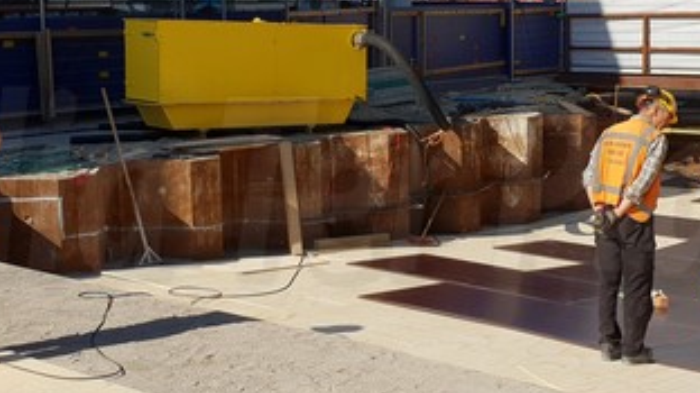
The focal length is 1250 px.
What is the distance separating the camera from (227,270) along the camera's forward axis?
41.9 feet

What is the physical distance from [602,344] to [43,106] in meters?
9.84

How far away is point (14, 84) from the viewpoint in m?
16.4

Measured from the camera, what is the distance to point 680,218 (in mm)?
16302

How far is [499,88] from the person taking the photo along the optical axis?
846 inches

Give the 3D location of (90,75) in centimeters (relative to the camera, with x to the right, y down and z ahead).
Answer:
(-359, -168, 1744)

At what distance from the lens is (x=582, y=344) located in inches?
391

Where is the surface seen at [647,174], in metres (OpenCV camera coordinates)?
(2.06, -0.16, 8.65)

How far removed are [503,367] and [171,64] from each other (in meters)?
6.58

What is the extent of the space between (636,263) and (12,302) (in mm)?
4528

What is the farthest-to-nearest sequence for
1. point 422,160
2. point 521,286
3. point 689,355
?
1. point 422,160
2. point 521,286
3. point 689,355

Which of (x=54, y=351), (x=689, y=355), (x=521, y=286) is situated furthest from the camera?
(x=521, y=286)

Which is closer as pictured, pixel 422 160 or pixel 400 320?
pixel 400 320

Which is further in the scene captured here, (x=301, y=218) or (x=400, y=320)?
(x=301, y=218)

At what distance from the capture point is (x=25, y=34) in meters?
16.4

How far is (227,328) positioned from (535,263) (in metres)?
5.54

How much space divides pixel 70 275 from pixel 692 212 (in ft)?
28.8

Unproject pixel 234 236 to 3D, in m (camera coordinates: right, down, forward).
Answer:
(-1.26, 0.44, 13.70)

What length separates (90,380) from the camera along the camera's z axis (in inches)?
290

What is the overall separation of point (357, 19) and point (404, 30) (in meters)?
1.50

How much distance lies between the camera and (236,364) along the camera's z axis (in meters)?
7.82

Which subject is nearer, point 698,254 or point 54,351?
point 54,351

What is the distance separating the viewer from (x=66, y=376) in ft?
24.4
